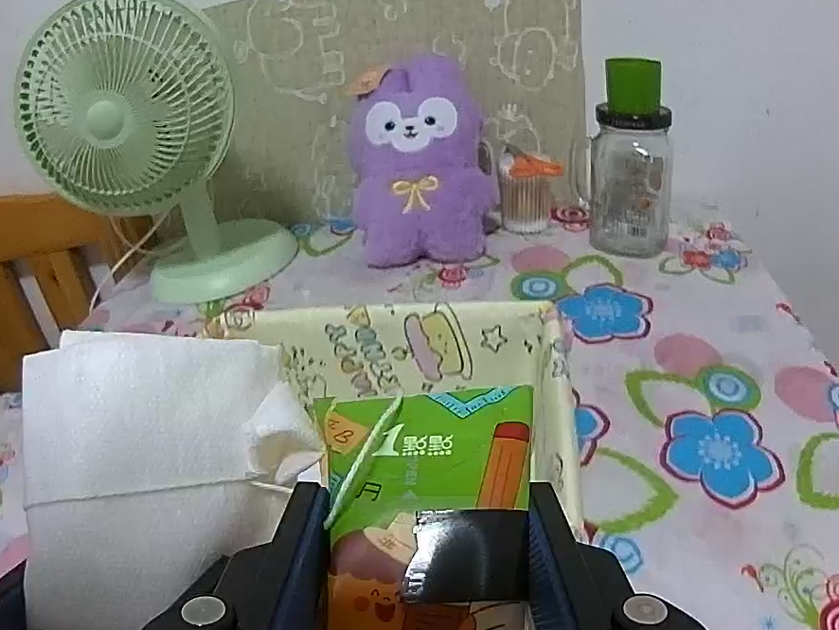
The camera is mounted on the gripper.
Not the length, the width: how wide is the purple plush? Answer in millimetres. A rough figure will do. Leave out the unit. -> 127
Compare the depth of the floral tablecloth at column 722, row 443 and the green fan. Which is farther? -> green fan
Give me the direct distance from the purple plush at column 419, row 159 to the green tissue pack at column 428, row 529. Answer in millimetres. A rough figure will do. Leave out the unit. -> 475
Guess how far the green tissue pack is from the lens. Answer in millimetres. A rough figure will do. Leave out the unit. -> 105
